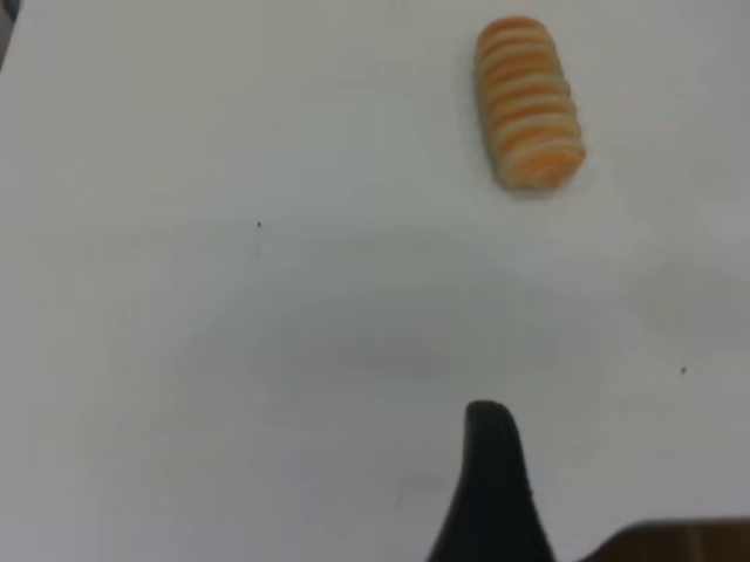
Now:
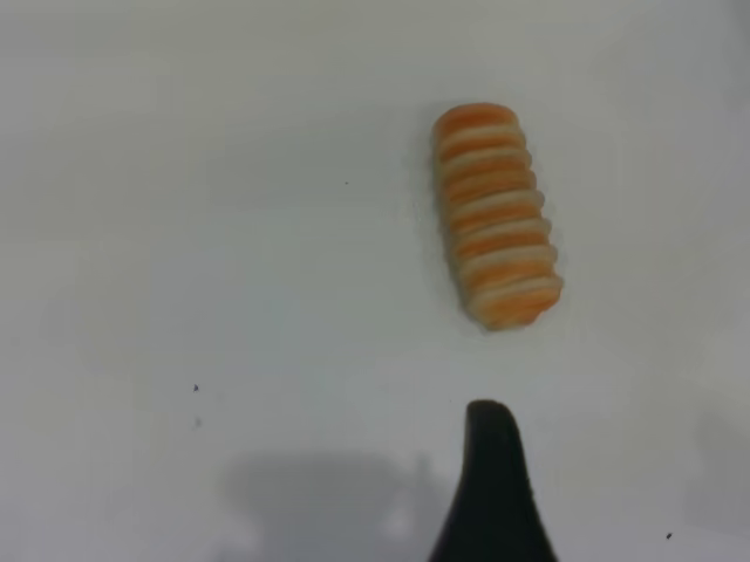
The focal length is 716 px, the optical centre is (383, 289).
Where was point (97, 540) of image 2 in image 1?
[158, 334]
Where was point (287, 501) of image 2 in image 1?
[329, 317]
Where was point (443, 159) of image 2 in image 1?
[483, 57]
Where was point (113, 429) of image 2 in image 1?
[182, 250]
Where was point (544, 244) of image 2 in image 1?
[570, 115]
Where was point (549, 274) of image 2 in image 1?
[574, 137]
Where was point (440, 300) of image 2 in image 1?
[475, 173]
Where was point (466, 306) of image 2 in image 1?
[498, 172]
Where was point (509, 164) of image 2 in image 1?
[540, 56]
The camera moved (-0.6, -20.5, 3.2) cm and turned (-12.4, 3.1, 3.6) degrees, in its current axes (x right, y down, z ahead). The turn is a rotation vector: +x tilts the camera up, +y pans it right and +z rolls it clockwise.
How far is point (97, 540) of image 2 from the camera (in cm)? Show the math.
In image 1: (158, 334)
Lens distortion: small
Without the rotation = (158, 334) rotated by (12.4, -3.1, -3.6) degrees = (111, 193)
Disparity in y = 193 - 540 = -347 px
Pixels from centre = 193 - 289 = -96 px
Depth = (focal length · move down - pixels from centre · move ahead) / disparity = (716 · (-20.5) - (-96) · 3.2) / (-347) = (-14678 - (-307.2)) / (-347) = -14370.8 / (-347) = 41.4 cm
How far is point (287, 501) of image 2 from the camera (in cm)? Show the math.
In image 1: (329, 317)
Lens distortion: small
Without the rotation = (329, 317) rotated by (12.4, -3.1, -3.6) degrees = (286, 165)
Disparity in y = 165 - 501 = -336 px
Pixels from centre = 165 - 289 = -124 px
Depth = (focal length · move down - pixels from centre · move ahead) / disparity = (716 · (-20.5) - (-124) · 3.2) / (-336) = (-14678 - (-396.8)) / (-336) = -14281.2 / (-336) = 42.5 cm
